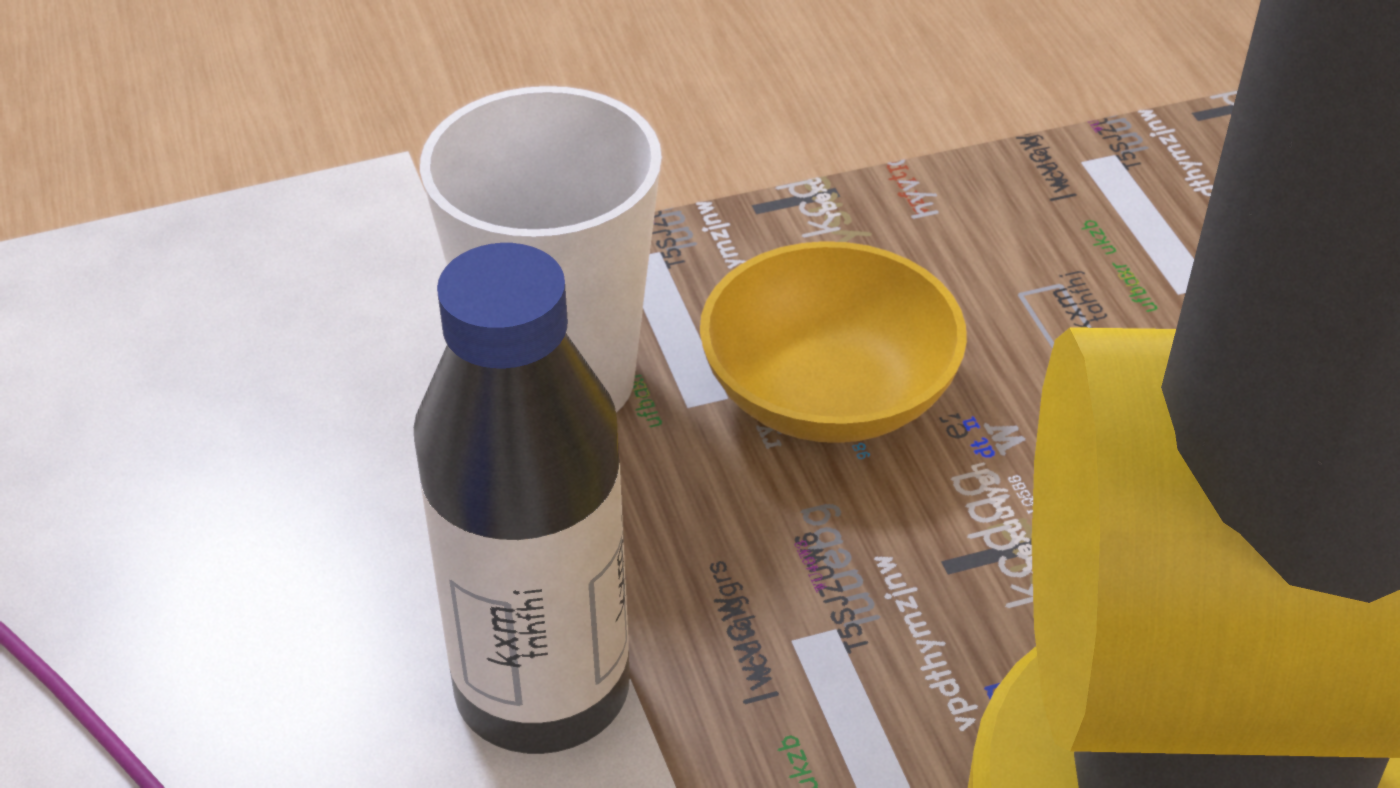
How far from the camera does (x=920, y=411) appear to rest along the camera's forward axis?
619mm

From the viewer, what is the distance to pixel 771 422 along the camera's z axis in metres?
0.619

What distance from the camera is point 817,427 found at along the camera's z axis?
0.611 metres

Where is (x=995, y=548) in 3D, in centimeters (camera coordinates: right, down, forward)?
(9.1, 4.8, 60.9)

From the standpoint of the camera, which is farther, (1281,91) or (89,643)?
(89,643)

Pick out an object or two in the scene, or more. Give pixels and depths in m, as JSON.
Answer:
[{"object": "cup", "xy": [557, 184], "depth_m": 0.638}]

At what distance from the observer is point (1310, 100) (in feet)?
1.055

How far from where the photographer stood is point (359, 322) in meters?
0.680

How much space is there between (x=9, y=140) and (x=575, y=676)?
4.731 feet

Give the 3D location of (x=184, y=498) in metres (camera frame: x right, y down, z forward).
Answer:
(-0.163, 0.033, 0.622)

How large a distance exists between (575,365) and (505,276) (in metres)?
0.029

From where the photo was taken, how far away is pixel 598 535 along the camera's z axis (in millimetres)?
502

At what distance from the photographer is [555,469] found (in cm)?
47.8

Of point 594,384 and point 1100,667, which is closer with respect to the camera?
point 1100,667

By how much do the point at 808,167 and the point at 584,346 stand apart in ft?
3.890

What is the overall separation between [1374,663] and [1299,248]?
10.5 centimetres

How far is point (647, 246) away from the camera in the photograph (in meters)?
0.605

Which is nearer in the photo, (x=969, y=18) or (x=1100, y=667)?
(x=1100, y=667)
